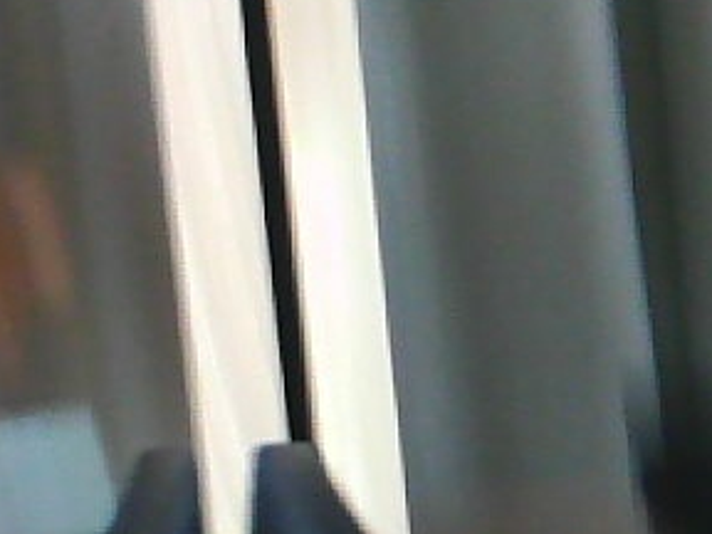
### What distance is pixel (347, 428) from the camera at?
232mm

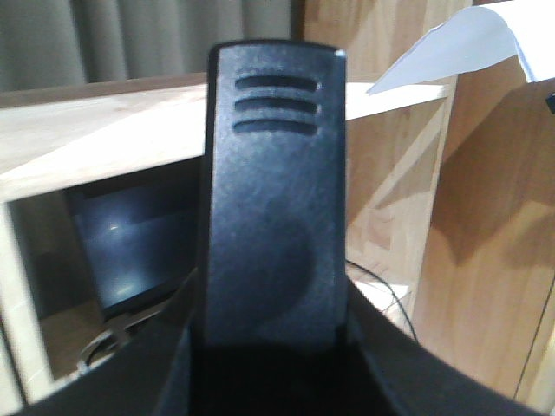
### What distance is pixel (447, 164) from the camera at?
779mm

